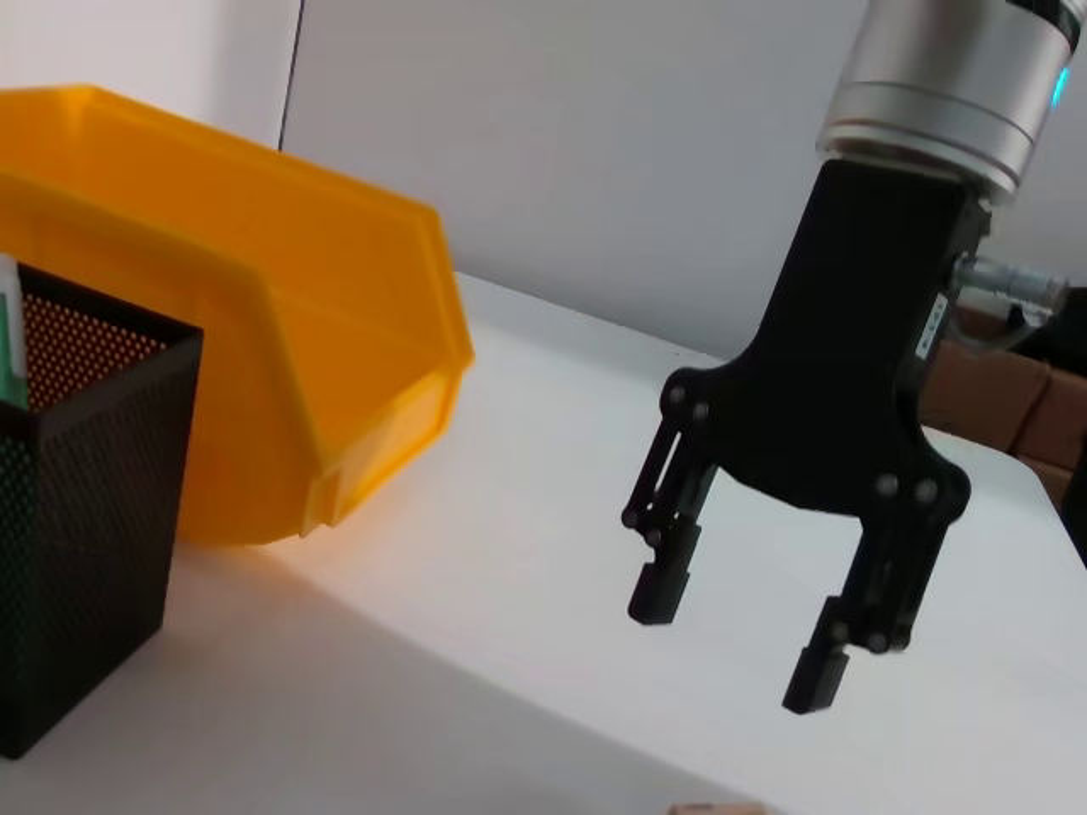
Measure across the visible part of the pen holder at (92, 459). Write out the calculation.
True size ≈ 12.4 cm
Edge pixels: (52, 726), (112, 299)
Size in pixels = √((112 − 52)² + (726 − 299)²) = 431 px
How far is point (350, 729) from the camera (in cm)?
33.1
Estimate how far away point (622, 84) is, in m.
0.756
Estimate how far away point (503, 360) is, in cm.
64.8
